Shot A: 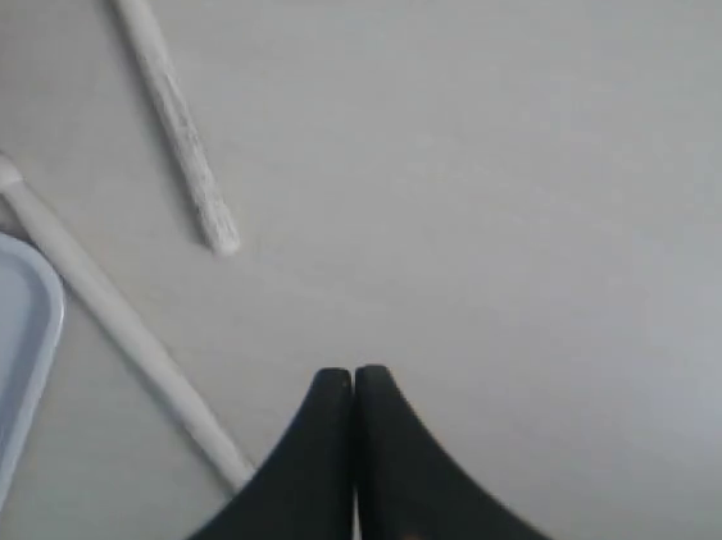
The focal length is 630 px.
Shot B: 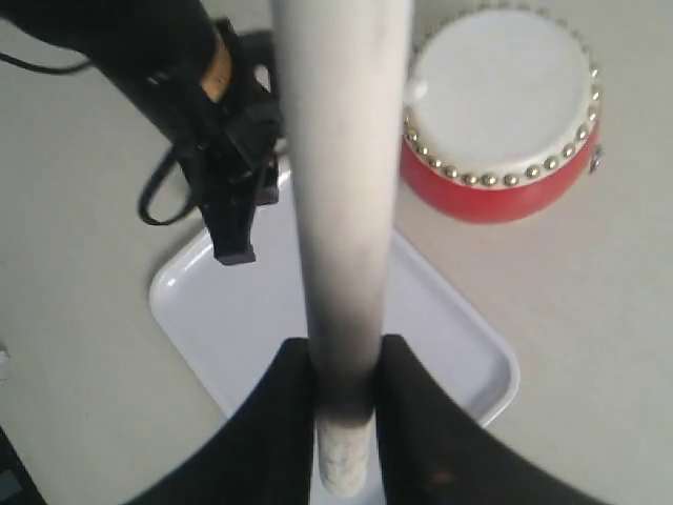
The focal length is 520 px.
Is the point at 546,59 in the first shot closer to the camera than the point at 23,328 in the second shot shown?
yes
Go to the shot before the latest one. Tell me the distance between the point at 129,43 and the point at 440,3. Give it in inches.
approximately 5.3 in
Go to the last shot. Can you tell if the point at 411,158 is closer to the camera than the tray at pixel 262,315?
yes
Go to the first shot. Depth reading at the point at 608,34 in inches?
approximately 10.7 in
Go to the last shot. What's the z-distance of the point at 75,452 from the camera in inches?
approximately 16.9 in
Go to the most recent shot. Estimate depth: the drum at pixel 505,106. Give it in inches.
approximately 12.1 in
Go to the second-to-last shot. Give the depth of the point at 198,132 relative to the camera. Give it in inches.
approximately 10.7 in
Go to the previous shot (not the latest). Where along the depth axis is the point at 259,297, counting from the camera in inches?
approximately 11.1 in
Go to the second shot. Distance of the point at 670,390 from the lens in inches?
approximately 14.1 in
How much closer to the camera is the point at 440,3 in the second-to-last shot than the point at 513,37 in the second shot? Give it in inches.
1.8 in
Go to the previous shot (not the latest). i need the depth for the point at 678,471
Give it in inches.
approximately 11.6 in
